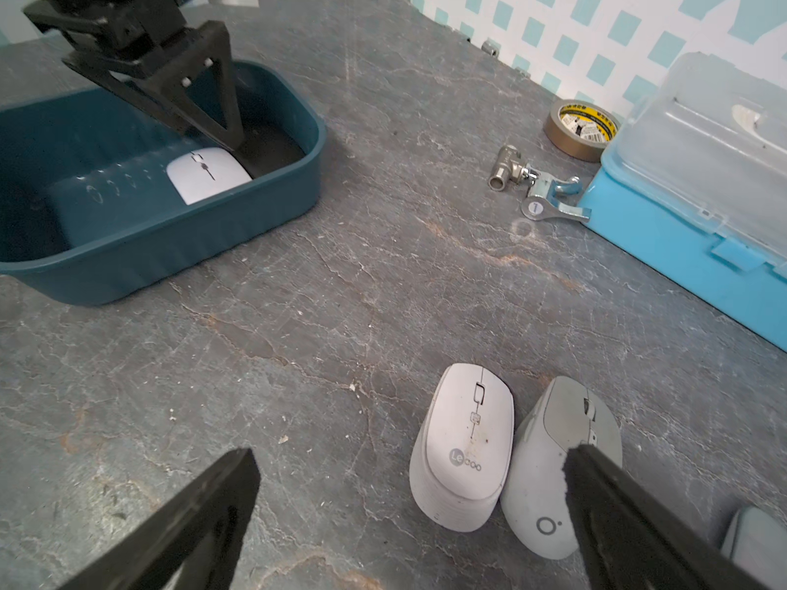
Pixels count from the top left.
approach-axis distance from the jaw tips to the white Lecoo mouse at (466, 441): 8.4 centimeters
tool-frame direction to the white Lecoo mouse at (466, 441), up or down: Down
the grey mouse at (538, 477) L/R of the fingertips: Right
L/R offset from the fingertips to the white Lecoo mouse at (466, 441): 3.4 centimeters right
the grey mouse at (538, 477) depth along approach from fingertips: 6.9 centimeters
